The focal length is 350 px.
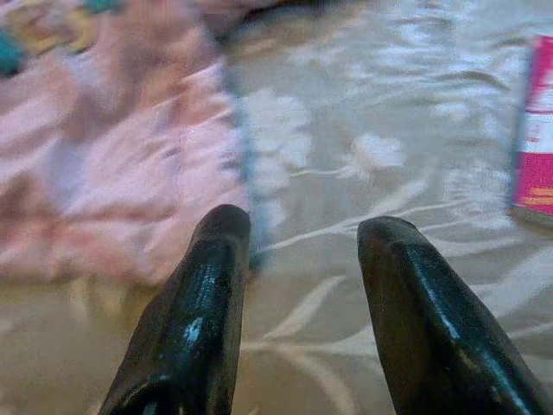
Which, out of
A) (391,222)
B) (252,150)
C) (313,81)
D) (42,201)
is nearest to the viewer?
(391,222)

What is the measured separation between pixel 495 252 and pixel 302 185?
136 millimetres

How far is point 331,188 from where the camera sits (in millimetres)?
263

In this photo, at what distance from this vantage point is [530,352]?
0.204 meters

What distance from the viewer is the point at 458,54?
0.335 meters

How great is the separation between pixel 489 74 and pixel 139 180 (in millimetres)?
313

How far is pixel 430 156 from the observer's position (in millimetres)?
270

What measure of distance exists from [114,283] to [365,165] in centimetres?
19.9

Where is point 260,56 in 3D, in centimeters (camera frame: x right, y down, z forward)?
(-2.1, -15.3, 35.5)

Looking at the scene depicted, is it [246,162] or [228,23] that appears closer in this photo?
[246,162]

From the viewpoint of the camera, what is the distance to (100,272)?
226mm

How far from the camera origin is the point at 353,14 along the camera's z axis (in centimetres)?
38.2

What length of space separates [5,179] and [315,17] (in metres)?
0.330

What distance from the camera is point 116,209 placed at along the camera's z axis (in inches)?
9.24

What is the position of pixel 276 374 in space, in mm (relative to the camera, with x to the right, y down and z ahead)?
(-3, 103, 214)

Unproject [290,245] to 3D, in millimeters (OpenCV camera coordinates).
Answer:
(7, 27, 240)

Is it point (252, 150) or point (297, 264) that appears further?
point (252, 150)

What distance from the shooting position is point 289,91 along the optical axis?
0.325 m

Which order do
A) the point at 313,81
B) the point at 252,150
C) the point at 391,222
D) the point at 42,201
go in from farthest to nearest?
the point at 313,81, the point at 252,150, the point at 42,201, the point at 391,222

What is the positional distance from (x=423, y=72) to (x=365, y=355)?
256mm

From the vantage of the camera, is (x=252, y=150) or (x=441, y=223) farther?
(x=252, y=150)

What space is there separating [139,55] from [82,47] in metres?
0.047

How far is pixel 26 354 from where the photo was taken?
0.734 feet
